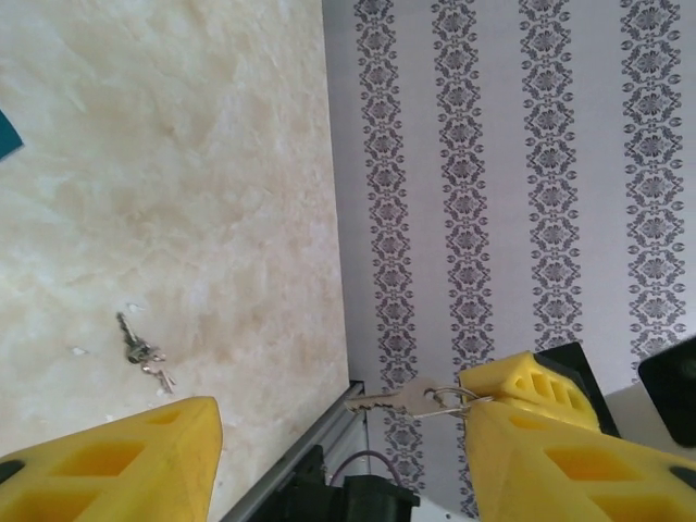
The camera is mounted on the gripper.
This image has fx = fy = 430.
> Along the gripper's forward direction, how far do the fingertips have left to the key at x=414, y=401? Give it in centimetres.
5.7 centimetres.
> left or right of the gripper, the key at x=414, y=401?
Right.
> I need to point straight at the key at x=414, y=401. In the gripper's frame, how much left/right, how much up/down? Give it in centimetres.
2.8 centimetres to the right, 4.9 centimetres down.
